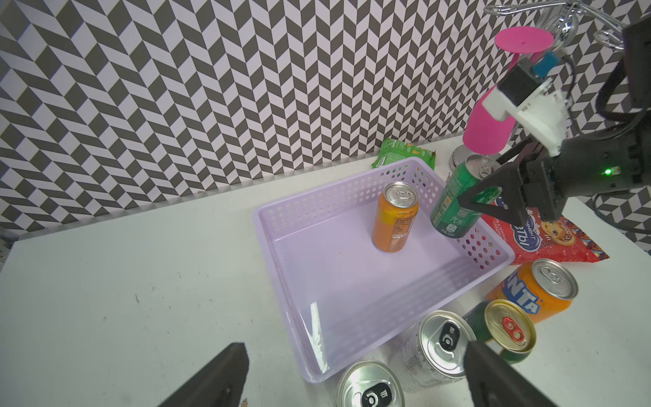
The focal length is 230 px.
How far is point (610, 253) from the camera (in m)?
0.47
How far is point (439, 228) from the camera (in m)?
0.39
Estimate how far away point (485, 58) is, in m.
0.56
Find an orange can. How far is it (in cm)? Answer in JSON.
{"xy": [398, 199], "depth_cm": 35.6}
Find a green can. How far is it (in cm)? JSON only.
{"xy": [500, 323], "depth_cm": 25.9}
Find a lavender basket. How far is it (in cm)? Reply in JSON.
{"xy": [353, 293], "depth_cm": 38.0}
